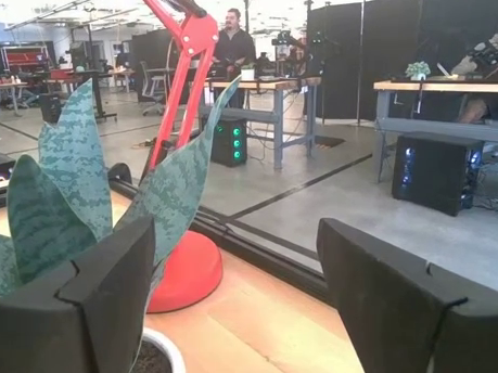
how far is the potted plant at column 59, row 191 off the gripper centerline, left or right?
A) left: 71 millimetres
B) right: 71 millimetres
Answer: A) left: 71 millimetres
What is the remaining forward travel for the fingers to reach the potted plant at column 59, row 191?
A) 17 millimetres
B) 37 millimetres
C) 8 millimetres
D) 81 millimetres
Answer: B) 37 millimetres
